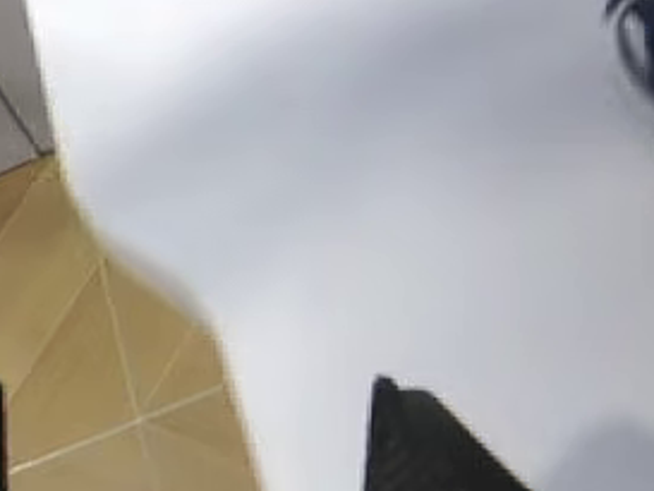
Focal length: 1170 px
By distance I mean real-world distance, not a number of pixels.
The segment joining the spot at pixel (x=113, y=183) and the spot at pixel (x=346, y=425) has a length of 94 millimeters.
The spot at pixel (x=109, y=463) and the spot at pixel (x=346, y=425) differ in depth, and the closer of them is the spot at pixel (x=346, y=425).
The distance between the camera and the spot at pixel (x=516, y=130) comes out to 266 millimeters.
The spot at pixel (x=65, y=417) sits 1178 millimeters from the camera.
The depth of the spot at pixel (x=573, y=434) is 221 millimeters.
